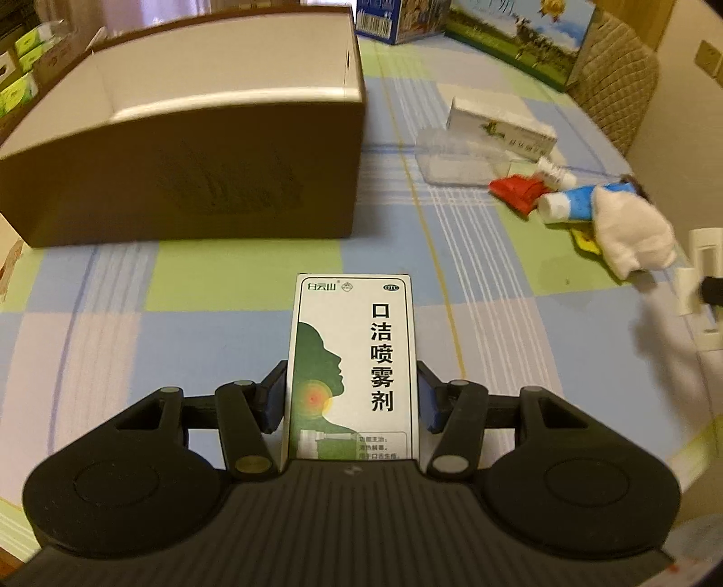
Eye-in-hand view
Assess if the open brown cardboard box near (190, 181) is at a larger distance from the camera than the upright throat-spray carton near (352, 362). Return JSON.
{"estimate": true}
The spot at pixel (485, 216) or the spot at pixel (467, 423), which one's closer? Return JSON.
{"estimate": "spot at pixel (467, 423)"}
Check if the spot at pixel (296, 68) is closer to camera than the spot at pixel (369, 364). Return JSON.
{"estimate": false}
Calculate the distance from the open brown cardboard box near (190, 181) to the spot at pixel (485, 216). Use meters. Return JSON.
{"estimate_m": 0.238}
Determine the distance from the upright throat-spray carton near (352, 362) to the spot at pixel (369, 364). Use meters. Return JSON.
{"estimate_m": 0.007}
